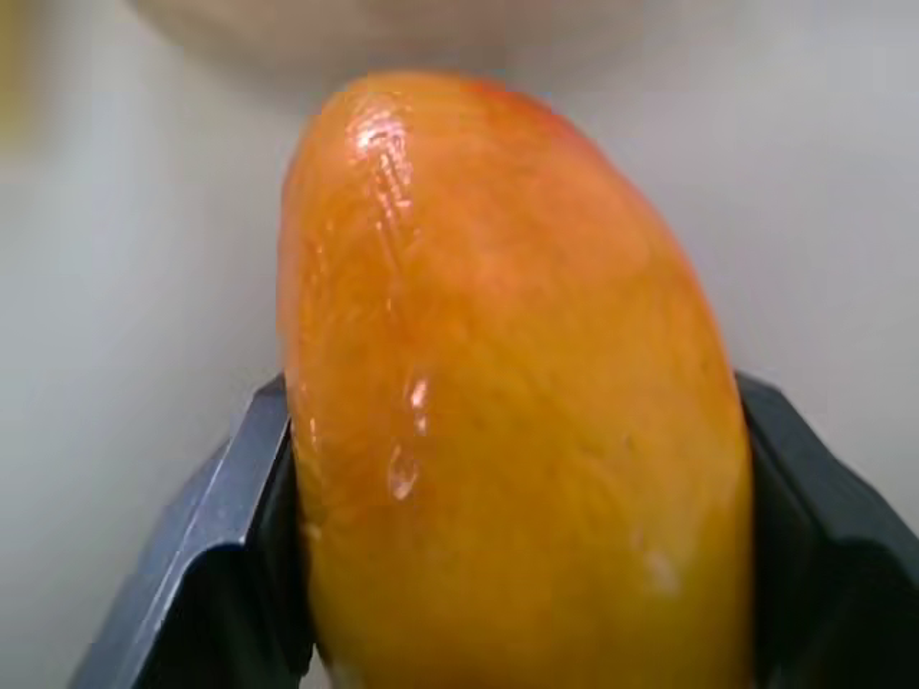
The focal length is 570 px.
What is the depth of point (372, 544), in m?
0.06
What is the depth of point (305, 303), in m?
0.06
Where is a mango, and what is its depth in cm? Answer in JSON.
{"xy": [517, 401], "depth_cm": 5.5}
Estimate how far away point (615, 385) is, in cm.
5.7
